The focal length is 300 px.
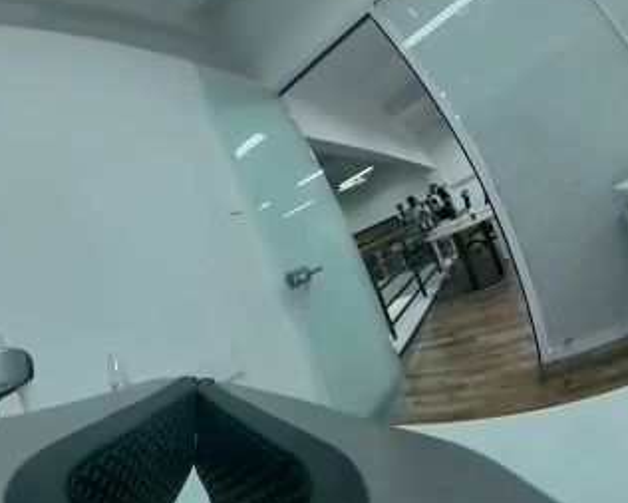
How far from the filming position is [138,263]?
0.917 metres

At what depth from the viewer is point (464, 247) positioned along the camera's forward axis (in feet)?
11.834

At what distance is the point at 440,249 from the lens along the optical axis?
471.1cm

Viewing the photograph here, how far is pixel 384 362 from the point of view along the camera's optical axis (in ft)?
6.170

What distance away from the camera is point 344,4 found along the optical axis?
1.733m

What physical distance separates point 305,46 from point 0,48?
1907 millimetres

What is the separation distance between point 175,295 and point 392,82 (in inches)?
108.56

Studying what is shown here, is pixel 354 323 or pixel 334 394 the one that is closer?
pixel 334 394

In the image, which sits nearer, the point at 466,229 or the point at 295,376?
the point at 295,376

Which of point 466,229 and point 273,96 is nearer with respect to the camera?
point 273,96

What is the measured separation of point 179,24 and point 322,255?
2218 mm

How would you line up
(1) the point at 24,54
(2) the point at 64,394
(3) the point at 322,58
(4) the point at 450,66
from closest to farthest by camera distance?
(2) the point at 64,394 → (1) the point at 24,54 → (4) the point at 450,66 → (3) the point at 322,58

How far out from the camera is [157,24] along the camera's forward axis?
1.751 metres

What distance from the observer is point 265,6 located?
1.969 metres

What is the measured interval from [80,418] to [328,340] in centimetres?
146.5

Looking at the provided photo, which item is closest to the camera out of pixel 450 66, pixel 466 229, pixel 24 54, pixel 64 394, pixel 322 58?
pixel 64 394

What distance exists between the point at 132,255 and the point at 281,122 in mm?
1451

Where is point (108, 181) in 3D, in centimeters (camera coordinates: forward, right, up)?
(90.4, -74.1, 25.7)

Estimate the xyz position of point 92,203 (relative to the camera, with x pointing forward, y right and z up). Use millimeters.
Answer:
(833, -751, 161)

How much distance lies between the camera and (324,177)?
2.104 metres

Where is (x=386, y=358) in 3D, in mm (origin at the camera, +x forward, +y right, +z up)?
(1913, 464, -652)

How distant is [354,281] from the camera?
1877 millimetres

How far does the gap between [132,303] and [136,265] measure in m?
0.138
